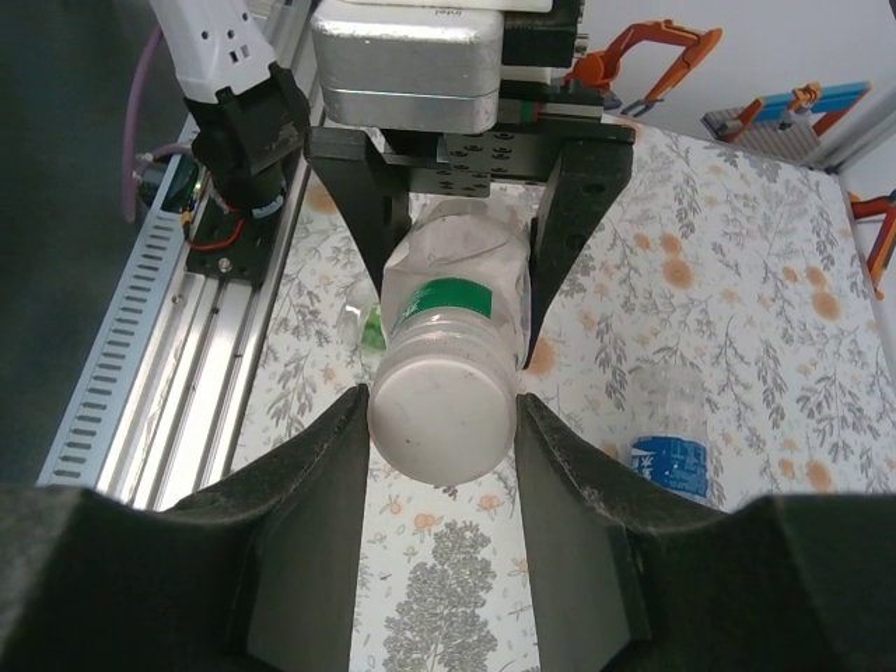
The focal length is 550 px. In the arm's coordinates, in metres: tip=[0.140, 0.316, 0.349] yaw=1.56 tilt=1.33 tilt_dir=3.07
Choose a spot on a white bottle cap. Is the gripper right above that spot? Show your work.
White bottle cap: at (443, 398)
Spot straight below the gripper: (444, 404)
Offset right in the image ~ -0.002 m
Offset up in the image ~ -0.001 m
Image right, in the arm's axes = (cos(yaw), sin(yaw)) = (cos(1.56), sin(1.56)) = (0.011, 1.000)
Image up, in the arm's axes = (-sin(yaw), cos(yaw)) = (-1.000, 0.011)
Move = offset right * image right + offset up * image up = -0.002 * (0.011, 1.000) + (-0.001) * (-1.000, 0.011) = (0.001, -0.002) m
New position = tip + move = (0.140, 0.316) + (0.001, -0.002) = (0.141, 0.314) m
Distance to move = sqrt(0.001**2 + (-0.002)**2) = 0.002 m
Lined up (within 0.02 m)? 0.002 < 0.02, so yes
